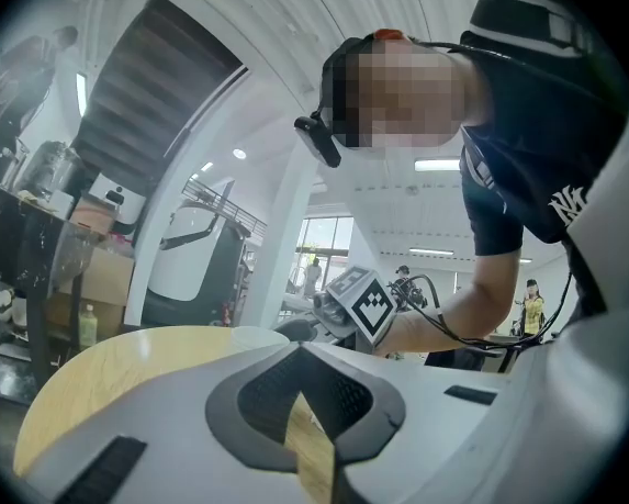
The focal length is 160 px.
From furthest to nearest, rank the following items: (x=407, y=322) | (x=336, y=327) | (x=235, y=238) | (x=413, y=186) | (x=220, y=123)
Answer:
(x=413, y=186) > (x=235, y=238) > (x=220, y=123) > (x=407, y=322) > (x=336, y=327)

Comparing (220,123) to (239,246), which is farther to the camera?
(239,246)

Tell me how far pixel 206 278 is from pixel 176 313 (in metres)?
0.36

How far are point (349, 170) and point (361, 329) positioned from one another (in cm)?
283.3

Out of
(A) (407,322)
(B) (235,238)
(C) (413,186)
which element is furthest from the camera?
(C) (413,186)

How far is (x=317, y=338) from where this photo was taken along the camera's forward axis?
0.20m

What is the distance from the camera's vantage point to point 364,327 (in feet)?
0.60

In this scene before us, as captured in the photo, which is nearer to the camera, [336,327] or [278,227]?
[336,327]

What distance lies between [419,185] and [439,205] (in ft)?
2.37

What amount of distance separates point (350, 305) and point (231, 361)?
0.452 feet

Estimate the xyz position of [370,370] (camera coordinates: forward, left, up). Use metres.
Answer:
(0.068, -0.028, -0.057)

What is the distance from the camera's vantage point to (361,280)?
0.20 m

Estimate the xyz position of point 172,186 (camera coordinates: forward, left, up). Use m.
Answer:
(0.758, 0.828, 0.405)

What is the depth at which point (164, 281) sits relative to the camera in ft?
3.03

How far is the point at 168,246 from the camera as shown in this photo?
978mm

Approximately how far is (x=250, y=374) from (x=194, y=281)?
137.1 cm

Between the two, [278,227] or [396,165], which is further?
[396,165]

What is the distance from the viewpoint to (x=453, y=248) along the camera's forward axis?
3809 millimetres

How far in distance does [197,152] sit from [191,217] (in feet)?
1.66

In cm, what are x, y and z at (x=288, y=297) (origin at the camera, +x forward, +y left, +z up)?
(136.7, 22.2, -38.4)

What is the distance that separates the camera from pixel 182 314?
98.9 centimetres

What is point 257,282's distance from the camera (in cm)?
128.0

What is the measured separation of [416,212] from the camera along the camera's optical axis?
3149 mm
